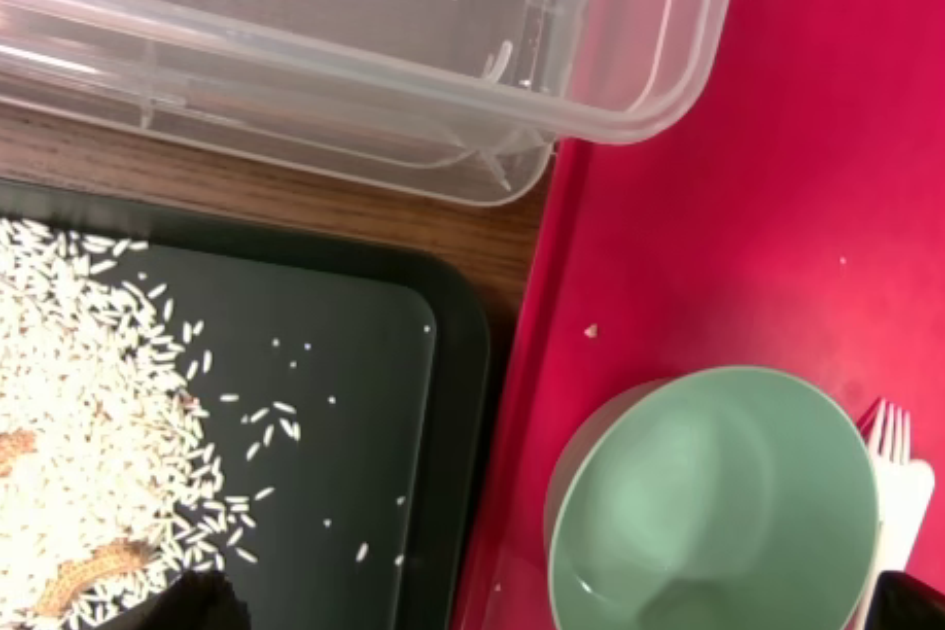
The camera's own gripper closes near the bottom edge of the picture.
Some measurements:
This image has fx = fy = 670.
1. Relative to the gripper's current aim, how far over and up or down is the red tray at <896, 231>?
13.8 cm to the right and 0.4 cm up, then it's aligned.
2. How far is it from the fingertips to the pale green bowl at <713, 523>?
Around 18.1 cm to the pale green bowl.
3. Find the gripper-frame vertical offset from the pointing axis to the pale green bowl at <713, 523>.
In the gripper frame, the vertical correction needed to align with the pale green bowl at <713, 523> is 9.8 cm down.
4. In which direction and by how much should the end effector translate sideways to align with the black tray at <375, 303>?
It comes to 5.7 cm to the left.
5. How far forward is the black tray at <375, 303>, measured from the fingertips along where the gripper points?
Estimated 13.0 cm.
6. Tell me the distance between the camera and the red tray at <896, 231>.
The depth is 26.9 cm.
